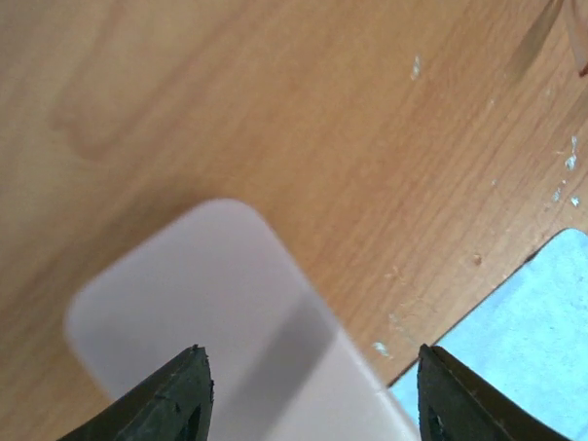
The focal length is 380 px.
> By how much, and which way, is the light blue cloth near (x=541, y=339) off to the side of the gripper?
right by 9.8 cm
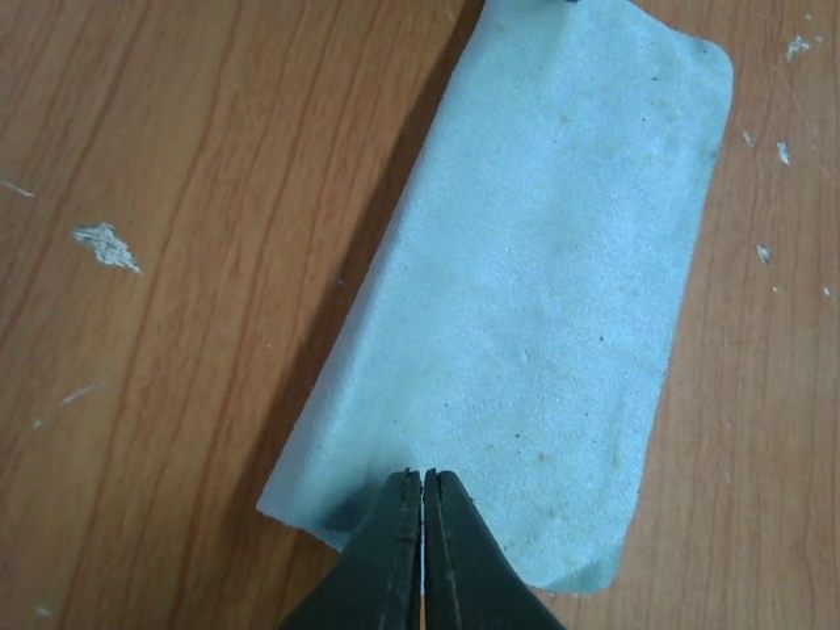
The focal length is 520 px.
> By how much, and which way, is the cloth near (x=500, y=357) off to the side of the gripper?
right by 1.6 cm
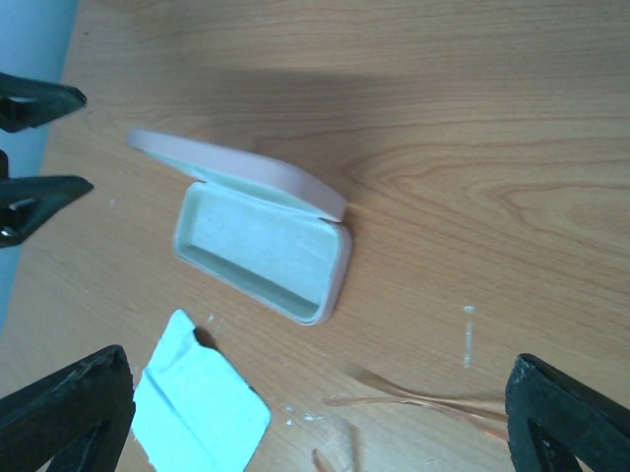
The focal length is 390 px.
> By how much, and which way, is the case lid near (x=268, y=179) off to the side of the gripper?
left by 2.6 cm
